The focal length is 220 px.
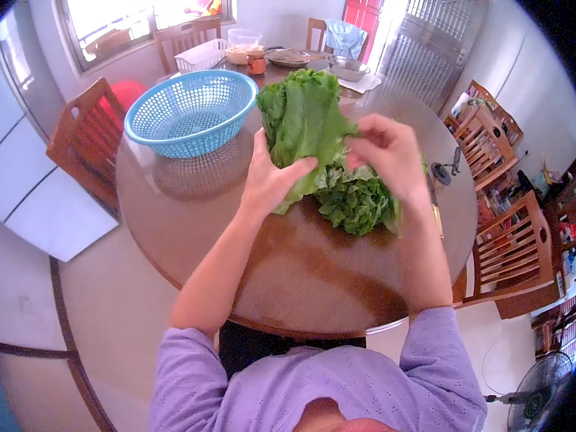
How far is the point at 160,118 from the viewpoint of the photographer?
50.2 cm

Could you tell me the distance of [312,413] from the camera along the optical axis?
14.9cm

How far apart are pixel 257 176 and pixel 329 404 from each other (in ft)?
0.92

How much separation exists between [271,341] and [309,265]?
0.723 ft

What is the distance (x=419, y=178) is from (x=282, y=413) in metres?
0.30

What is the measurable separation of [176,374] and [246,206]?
9.22 inches

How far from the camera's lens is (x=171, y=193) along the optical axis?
496 mm

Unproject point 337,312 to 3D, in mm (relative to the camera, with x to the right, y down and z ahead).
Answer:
(122, 225, 481)

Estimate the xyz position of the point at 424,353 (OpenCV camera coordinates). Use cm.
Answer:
(18.6, 17.3, 20.5)

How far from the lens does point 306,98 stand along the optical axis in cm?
24.3

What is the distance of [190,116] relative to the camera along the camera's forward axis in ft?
1.73

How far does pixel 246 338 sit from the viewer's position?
19.72 inches

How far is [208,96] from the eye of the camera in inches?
21.28

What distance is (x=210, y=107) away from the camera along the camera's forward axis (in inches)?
21.29

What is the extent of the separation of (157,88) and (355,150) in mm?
556

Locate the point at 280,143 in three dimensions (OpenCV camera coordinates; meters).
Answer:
(-0.009, -0.098, 0.291)

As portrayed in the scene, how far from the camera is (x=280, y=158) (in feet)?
0.99
